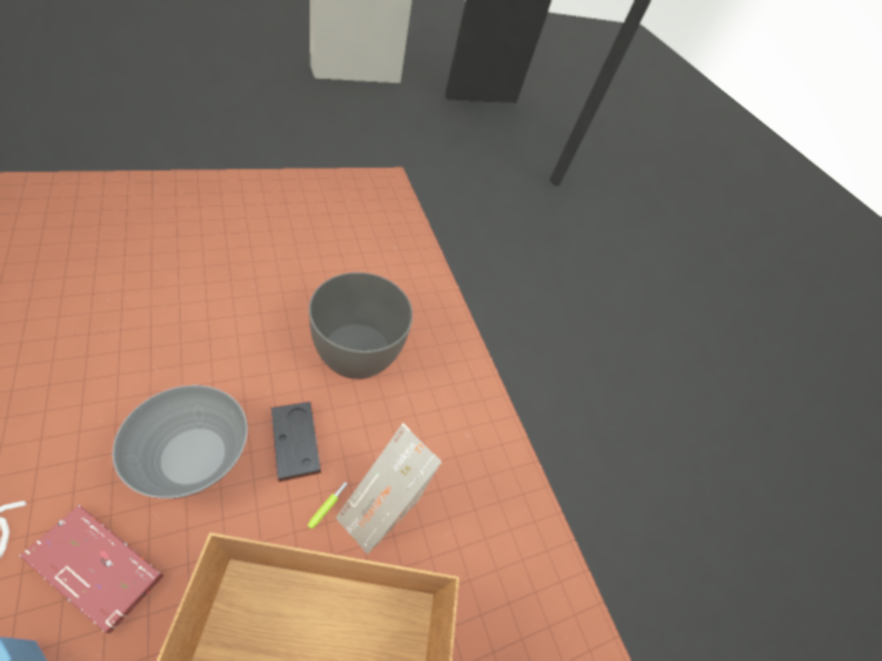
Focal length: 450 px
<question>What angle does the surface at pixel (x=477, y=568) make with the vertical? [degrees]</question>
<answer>About 90°</answer>
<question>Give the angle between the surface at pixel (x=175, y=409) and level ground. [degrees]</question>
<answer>About 59°</answer>
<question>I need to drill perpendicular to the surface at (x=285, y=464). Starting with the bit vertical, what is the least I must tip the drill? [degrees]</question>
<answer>About 0°</answer>
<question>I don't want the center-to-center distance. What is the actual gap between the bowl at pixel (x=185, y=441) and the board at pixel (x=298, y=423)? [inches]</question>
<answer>About 1.4 in</answer>
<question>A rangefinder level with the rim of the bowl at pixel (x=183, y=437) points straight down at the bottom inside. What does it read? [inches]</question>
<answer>About 1.9 in</answer>
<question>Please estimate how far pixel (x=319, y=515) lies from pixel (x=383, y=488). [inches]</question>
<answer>About 3.2 in</answer>
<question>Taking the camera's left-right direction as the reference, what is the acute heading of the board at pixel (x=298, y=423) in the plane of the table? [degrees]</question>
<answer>About 73°</answer>
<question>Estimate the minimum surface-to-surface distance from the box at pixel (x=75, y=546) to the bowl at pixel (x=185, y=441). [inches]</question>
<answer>About 1.8 in</answer>
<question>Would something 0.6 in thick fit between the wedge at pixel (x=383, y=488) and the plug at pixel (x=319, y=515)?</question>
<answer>No</answer>
